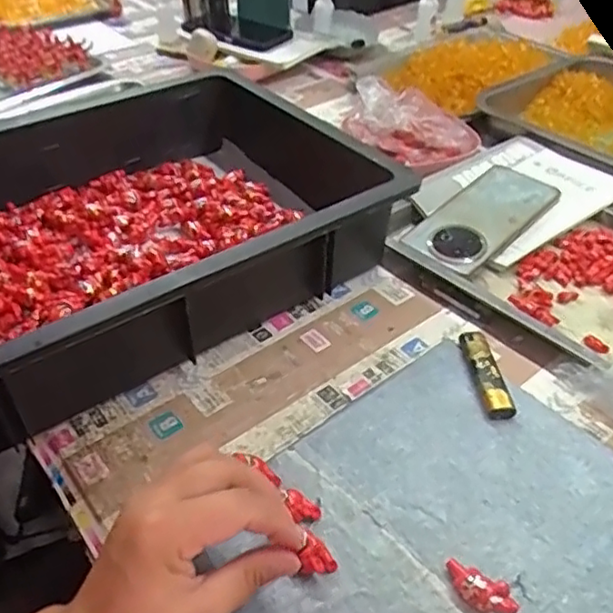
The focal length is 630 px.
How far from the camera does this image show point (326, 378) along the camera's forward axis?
47.4 centimetres

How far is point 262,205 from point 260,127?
13.5 centimetres

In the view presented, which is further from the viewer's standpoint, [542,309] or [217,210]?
[217,210]

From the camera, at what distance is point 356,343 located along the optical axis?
50.3 cm

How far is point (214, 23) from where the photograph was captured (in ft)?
3.27

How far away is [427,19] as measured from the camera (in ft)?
3.21

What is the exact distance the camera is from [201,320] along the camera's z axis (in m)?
0.46

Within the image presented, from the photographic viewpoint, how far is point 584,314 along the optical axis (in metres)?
0.52

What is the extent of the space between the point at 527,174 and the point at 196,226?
34.3 cm

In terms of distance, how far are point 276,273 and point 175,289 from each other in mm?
86

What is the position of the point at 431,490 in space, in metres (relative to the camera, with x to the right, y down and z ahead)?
(0.079, 0.116, 0.399)

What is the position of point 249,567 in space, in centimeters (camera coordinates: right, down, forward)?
(-2.9, 13.3, 32.3)

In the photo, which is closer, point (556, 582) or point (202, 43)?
point (556, 582)

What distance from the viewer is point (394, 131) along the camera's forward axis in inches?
25.98

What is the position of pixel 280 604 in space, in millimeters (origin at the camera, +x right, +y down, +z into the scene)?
(-14, 163, 346)

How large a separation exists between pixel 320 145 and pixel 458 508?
0.44 m

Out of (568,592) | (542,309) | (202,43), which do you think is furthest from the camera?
(202,43)

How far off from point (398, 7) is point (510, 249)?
0.70 m

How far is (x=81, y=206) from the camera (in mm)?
599

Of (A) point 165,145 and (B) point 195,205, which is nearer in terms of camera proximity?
(B) point 195,205

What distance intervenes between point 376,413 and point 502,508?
0.340ft

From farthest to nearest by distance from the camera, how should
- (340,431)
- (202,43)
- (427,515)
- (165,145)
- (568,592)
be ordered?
(202,43), (165,145), (340,431), (427,515), (568,592)

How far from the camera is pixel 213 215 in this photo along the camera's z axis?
0.59 meters
